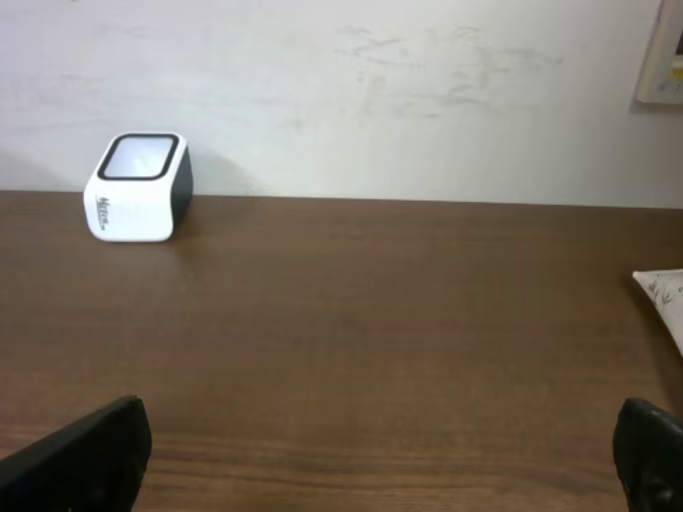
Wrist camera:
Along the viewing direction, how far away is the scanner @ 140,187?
0.500m

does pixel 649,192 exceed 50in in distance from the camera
No

